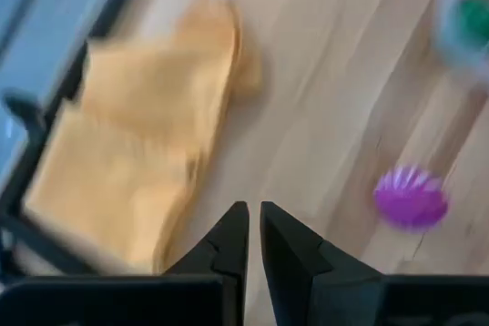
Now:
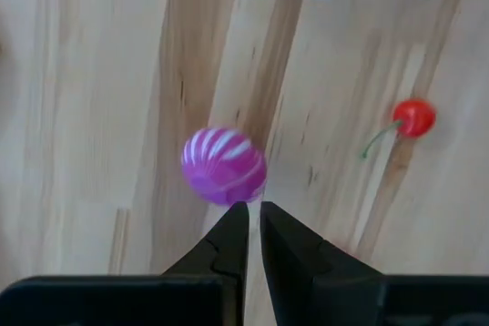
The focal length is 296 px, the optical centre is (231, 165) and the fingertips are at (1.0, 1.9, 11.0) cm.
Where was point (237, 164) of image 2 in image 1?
[429, 196]
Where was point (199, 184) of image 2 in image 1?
[397, 204]
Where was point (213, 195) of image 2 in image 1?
[404, 214]
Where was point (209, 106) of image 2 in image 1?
[397, 158]
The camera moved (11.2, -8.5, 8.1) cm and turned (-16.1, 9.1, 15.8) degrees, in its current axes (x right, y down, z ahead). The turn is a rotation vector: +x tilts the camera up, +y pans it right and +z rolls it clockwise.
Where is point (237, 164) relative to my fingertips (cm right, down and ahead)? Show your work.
Match in image 1: (429, 196)
Lens distortion: small
Corrected for the turn = (429, 196) rotated by (16.1, -9.1, -15.8) degrees = (362, 68)
Parallax in x = 362 - 237 = 125 px
Pixels from centre = 362 - 231 = 131 px
Depth = (focal length * move right - pixels from centre * move ahead) / parallax = (296 * 11.2 - 131 * 8.1) / 125 = (3315.2 - 1061.1) / 125 = 2254.1 / 125 = 18.0 cm
Right of the camera = (x - centre x) * depth / focal length = (237 - 231) * 18.0 / 296 = 0.4 cm
Down from the camera = (y - centre y) * depth / focal length = (164 - 165) * 18.0 / 296 = -0.1 cm
Offset = (right, down, depth) - fingertips = (0.4, -0.1, 18.0) - (1.0, 1.9, 11.0) = (-0.6, -2.0, 7.0) cm
Between the fingers? no
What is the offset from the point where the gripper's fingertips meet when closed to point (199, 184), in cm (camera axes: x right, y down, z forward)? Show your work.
Match in image 1: (397, 204)
Lens distortion: small
Corrected for the turn = (397, 204) rotated by (16.1, -9.1, -15.8) degrees = (336, 83)
Parallax in x = 336 - 199 = 137 px
Pixels from centre = 336 - 231 = 105 px
Depth = (focal length * move right - pixels from centre * move ahead) / parallax = (296 * 11.2 - 105 * 8.1) / 137 = (3315.2 - 850.5) / 137 = 2464.7 / 137 = 18.0 cm
Right of the camera = (x - centre x) * depth / focal length = (199 - 231) * 18.0 / 296 = -1.9 cm
Down from the camera = (y - centre y) * depth / focal length = (184 - 165) * 18.0 / 296 = 1.2 cm
Offset = (right, down, depth) - fingertips = (-1.9, 1.2, 18.0) - (1.0, 1.9, 11.0) = (-2.9, -0.7, 7.0) cm
Between the fingers? no
